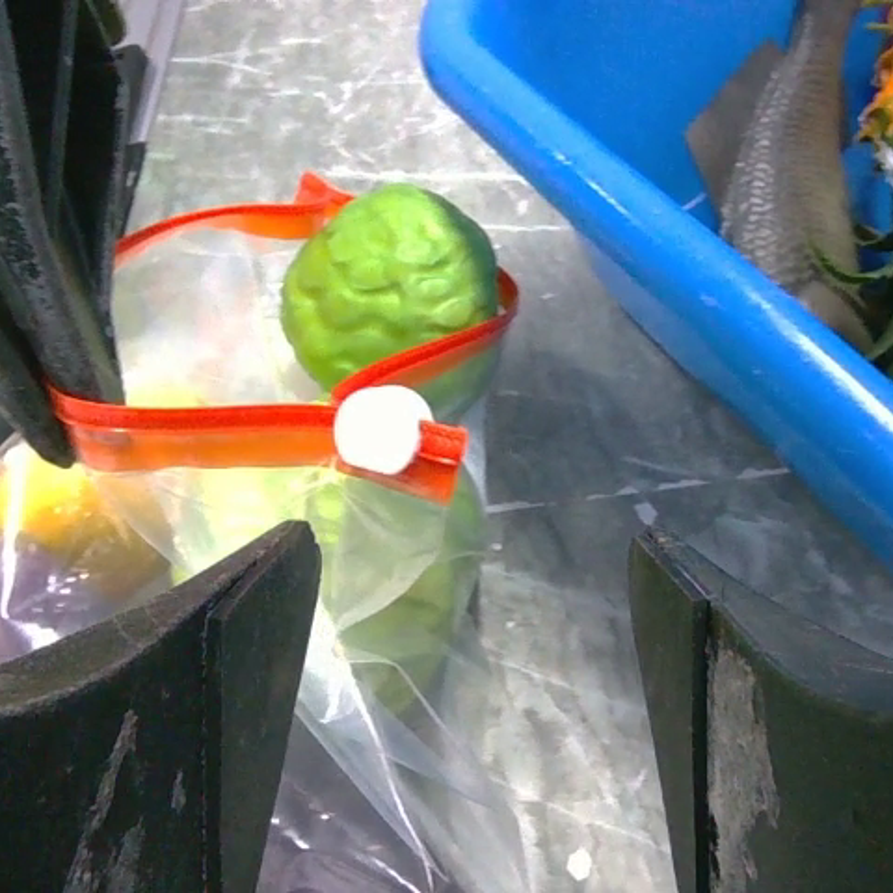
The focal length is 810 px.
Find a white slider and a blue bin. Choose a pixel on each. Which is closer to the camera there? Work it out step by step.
White slider: pixel (380, 417), depth ≈ 14.1 cm
Blue bin: pixel (583, 79), depth ≈ 27.0 cm
Compare the depths: 14.1 < 27.0
Closer: white slider
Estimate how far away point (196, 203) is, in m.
0.42
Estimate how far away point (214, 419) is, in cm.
13.8
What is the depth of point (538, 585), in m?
0.28
